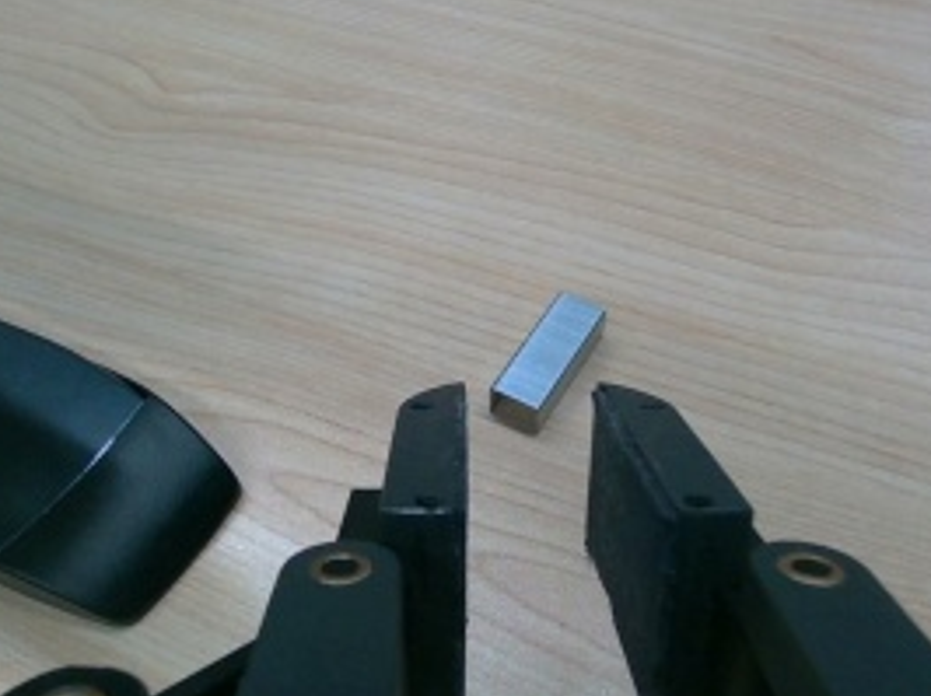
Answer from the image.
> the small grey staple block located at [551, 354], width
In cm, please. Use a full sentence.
The real width of the small grey staple block located at [551, 354] is roughly 1.4 cm.
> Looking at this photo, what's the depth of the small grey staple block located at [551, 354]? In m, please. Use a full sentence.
The z-distance from the camera to the small grey staple block located at [551, 354] is 0.178 m.
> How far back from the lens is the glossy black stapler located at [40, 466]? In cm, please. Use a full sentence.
Relative to the camera, the glossy black stapler located at [40, 466] sits at a depth of 15.9 cm.
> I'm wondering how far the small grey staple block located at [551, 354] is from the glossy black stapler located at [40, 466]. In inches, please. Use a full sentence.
Between the glossy black stapler located at [40, 466] and the small grey staple block located at [551, 354], the distance is 4.5 in.
